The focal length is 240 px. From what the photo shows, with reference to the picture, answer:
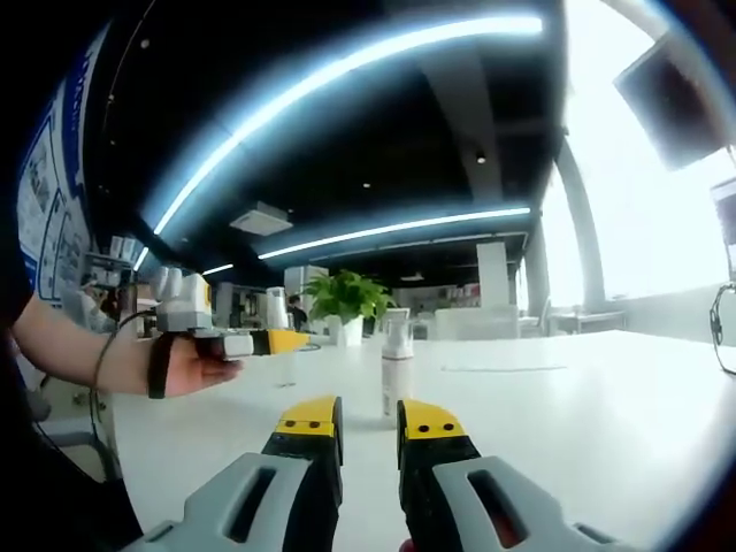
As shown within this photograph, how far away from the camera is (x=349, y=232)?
14.424 ft

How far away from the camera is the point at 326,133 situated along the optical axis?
2.24 m

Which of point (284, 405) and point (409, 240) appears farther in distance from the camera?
point (409, 240)

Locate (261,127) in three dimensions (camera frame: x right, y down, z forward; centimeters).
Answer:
(-124.6, -167.3, 199.0)

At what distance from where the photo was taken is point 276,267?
17.688 ft

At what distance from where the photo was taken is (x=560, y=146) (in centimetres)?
178.8

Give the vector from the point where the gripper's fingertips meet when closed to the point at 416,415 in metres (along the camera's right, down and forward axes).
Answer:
(0.004, -0.001, -0.039)

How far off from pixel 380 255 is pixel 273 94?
13.308 feet

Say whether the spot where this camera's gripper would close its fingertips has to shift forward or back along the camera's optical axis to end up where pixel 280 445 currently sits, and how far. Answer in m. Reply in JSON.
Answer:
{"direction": "back", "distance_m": 0.064}

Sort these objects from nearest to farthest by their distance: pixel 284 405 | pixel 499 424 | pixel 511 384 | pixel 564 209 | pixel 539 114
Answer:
pixel 499 424, pixel 284 405, pixel 511 384, pixel 539 114, pixel 564 209

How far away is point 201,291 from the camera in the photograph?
9.01 inches

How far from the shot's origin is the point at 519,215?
12.376 feet

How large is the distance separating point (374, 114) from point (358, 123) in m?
0.21

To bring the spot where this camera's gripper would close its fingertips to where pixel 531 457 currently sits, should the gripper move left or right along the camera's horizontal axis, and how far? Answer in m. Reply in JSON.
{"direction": "right", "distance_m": 0.120}

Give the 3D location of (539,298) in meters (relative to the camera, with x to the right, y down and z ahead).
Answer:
(2.898, 0.263, 3.697)

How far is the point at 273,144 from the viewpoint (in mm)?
2277

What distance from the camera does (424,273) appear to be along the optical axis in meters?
5.29

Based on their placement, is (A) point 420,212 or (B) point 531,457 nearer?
(B) point 531,457

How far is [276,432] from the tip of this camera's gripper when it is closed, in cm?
7.5

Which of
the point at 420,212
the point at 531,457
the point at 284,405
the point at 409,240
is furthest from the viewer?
the point at 409,240

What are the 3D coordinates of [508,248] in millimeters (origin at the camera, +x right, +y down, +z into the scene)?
(2922, -781, 4891)

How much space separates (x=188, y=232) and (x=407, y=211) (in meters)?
4.31

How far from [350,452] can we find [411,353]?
122 mm

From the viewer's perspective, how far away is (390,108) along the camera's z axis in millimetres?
1928

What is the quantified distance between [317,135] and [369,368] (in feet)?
8.37

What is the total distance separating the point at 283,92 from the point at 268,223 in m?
2.69

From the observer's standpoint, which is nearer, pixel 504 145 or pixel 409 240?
pixel 504 145
